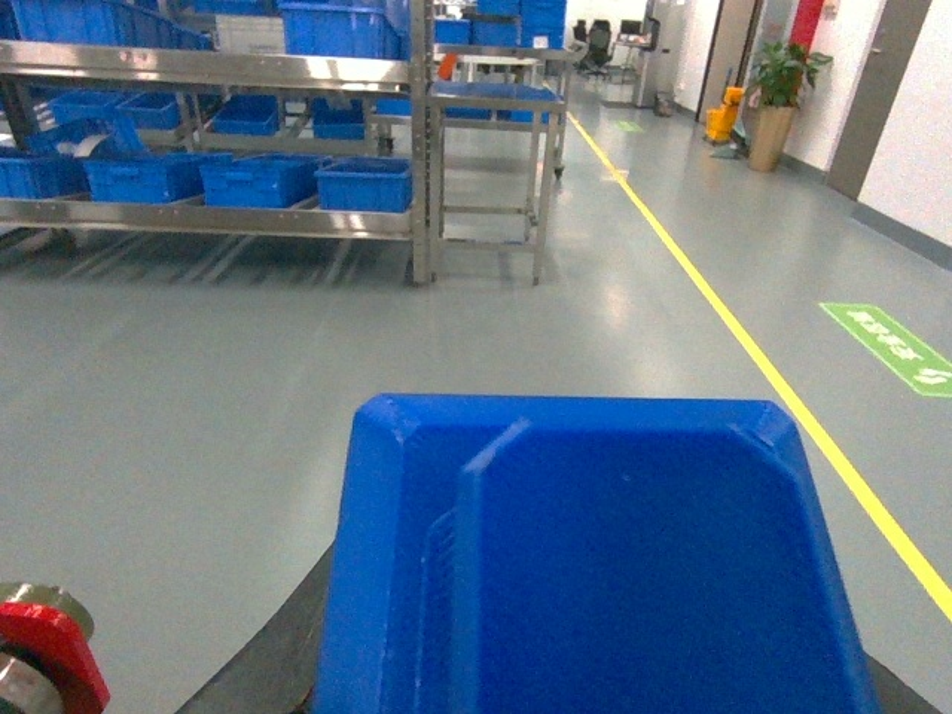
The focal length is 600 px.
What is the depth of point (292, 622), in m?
0.067
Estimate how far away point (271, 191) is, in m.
2.412
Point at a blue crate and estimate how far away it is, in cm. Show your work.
Position in the image: (372, 186)
Edge pixels: (319, 185), (411, 185)
Apparent size = 411 - 319 = 92 px
Real size ≈ 36.5 cm
Depth = focal length · real size / apparent size = 600 · 36.5 / 92 = 238.0 cm
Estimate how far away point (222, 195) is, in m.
2.411
